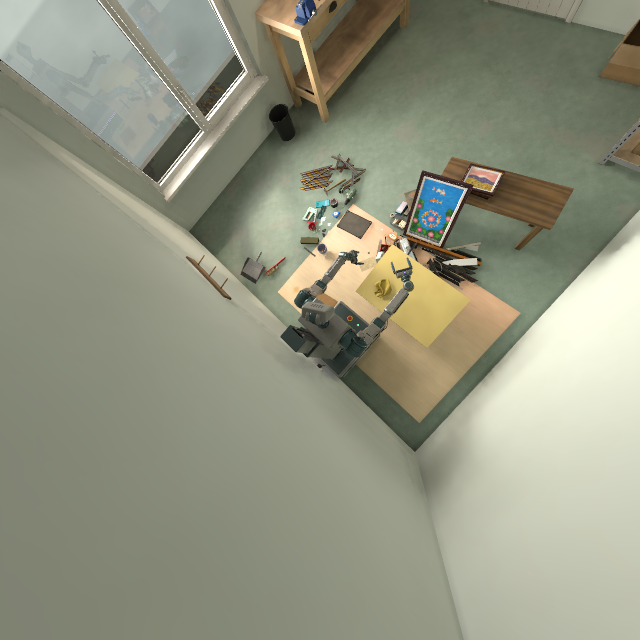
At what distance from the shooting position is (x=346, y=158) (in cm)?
276.9

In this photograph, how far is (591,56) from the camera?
2.260 m

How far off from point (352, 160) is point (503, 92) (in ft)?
4.968

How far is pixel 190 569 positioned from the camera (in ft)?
1.170

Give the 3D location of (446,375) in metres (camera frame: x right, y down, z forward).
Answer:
(1.059, 0.465, 2.109)

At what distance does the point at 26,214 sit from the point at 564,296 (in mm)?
3002

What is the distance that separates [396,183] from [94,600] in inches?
118.71

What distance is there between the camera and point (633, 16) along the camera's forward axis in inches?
83.23

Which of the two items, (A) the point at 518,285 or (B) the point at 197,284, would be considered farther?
(A) the point at 518,285

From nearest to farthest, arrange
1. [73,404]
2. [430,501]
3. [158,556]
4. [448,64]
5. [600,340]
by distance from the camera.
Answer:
[158,556], [73,404], [600,340], [430,501], [448,64]

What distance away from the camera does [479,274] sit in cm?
218.8

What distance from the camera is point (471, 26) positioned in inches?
104.01

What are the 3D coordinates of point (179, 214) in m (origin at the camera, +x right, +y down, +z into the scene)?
(-1.667, -1.252, 2.988)

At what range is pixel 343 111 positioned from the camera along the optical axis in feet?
9.492

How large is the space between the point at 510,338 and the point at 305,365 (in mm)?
1670

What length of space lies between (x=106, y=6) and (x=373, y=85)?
2.405m

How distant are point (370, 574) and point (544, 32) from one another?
4331 millimetres

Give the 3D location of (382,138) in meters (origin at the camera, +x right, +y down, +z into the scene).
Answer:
(0.668, -1.939, 2.691)

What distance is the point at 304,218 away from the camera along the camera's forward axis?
9.009ft

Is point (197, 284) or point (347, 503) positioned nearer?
point (347, 503)

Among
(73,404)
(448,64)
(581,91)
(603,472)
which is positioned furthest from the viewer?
(448,64)

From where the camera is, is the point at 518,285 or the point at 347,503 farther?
the point at 518,285

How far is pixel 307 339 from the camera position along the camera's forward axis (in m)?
1.382
